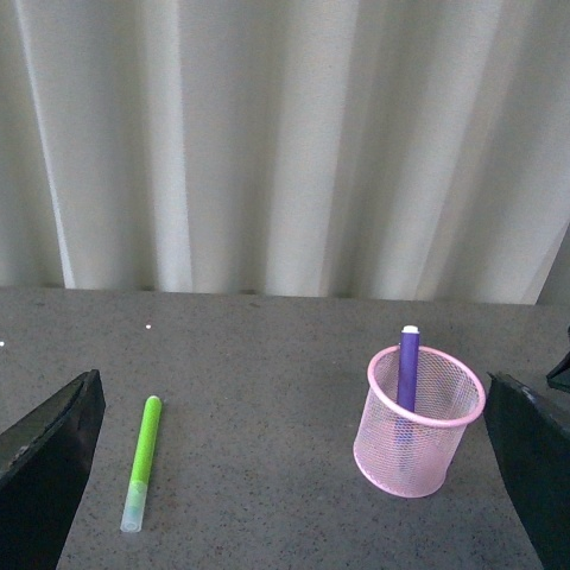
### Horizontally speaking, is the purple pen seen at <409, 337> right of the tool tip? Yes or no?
yes

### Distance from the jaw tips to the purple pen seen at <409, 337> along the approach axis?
24.2 centimetres

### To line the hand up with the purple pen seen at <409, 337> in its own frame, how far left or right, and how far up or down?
12.5 centimetres to the right / 15.9 centimetres down

